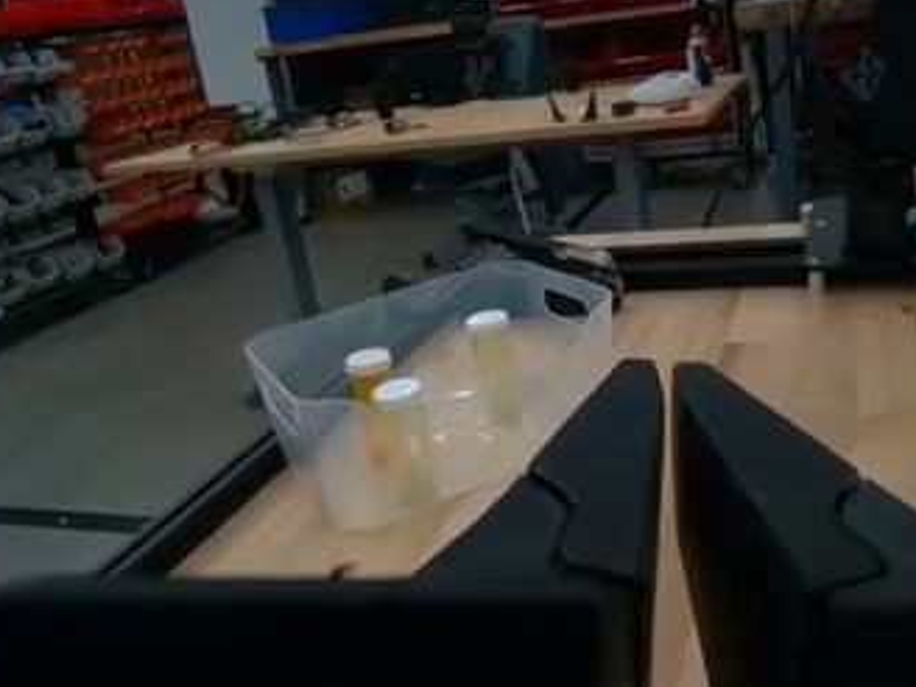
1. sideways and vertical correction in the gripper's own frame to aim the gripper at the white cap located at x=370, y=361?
left by 5.7 in / down by 7.3 in
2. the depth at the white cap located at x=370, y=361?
roughly 21.0 in
